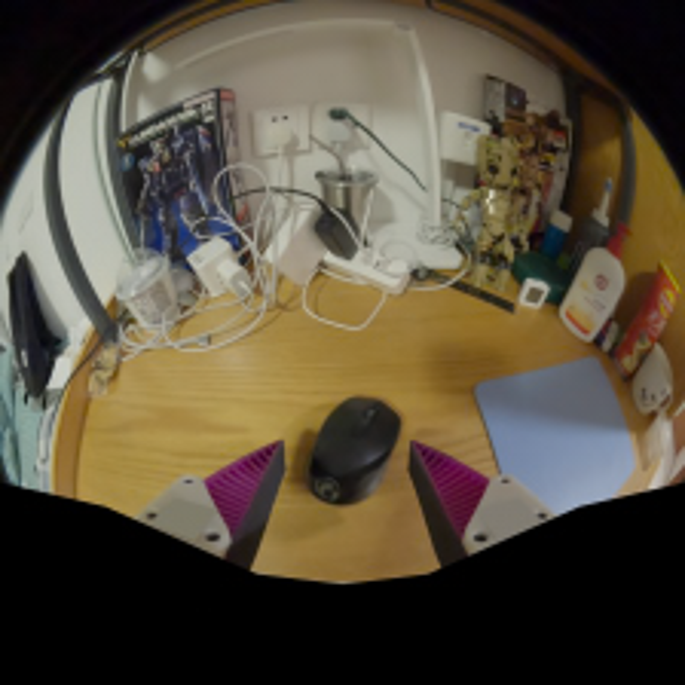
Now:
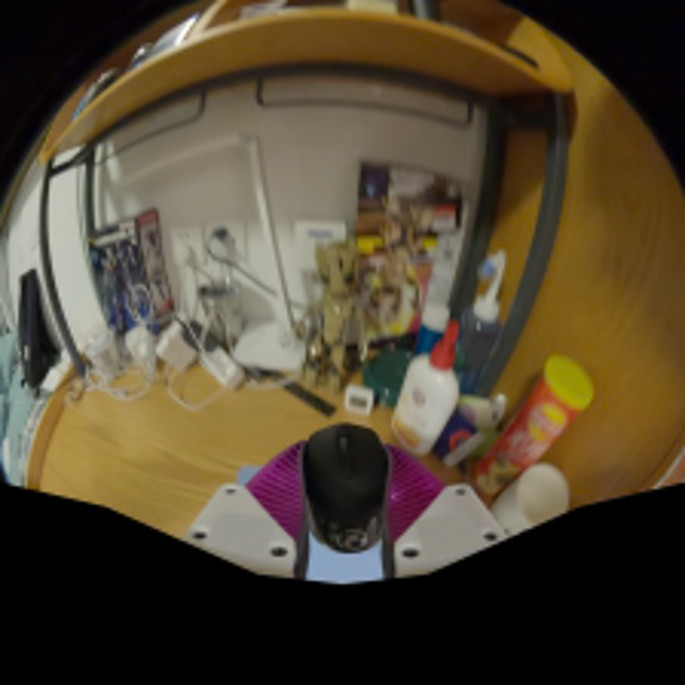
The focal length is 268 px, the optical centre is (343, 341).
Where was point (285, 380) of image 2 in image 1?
[451, 279]
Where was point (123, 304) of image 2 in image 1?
[177, 217]
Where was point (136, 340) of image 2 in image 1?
[210, 259]
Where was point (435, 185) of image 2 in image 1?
[553, 112]
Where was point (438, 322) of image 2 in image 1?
[564, 225]
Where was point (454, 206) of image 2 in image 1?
[564, 132]
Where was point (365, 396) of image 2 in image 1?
[542, 288]
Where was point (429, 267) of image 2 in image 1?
[551, 176]
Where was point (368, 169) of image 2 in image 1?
[510, 86]
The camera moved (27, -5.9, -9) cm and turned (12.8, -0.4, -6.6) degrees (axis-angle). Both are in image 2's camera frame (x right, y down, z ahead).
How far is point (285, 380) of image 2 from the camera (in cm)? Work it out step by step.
Match in image 1: (451, 279)
Lens distortion: too large to triangulate
Estimated depth ≈ 46.6 cm
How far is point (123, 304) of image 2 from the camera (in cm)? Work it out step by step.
Match in image 1: (177, 217)
Lens distortion: too large to triangulate
Estimated depth ≈ 45.0 cm
